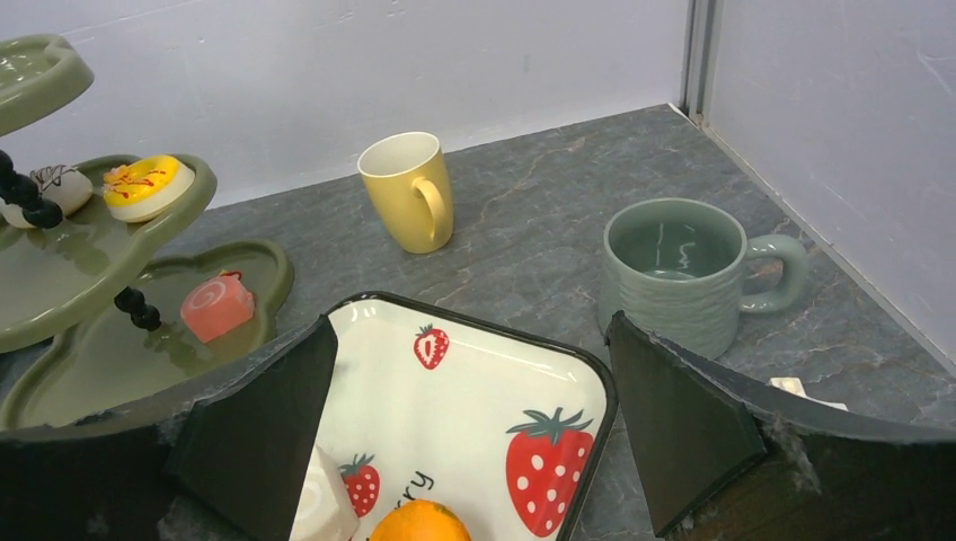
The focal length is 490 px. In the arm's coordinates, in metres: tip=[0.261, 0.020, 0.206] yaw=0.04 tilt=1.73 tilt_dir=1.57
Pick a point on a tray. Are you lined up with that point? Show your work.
Tray: at (436, 393)
Spot straight below the gripper: below the image
Offset right in the image: about -0.068 m
Offset up in the image: about 0.114 m
Image right, in the arm's axes = (cos(yaw), sin(yaw)) = (cos(0.04), sin(0.04)) = (0.999, 0.040)
Image up, in the arm's axes = (-sin(yaw), cos(yaw)) = (-0.040, 0.999)
Move = offset right * image right + offset up * image up = -0.068 * (0.999, 0.040) + 0.114 * (-0.040, 0.999) = (-0.072, 0.111) m
New position = tip + move = (0.261, 0.020) + (-0.072, 0.111) = (0.189, 0.131) m
Length of the move = sqrt((-0.072)^2 + 0.111^2) = 0.132 m
Lined up (within 0.02 m)? 0.132 >= 0.02, so no
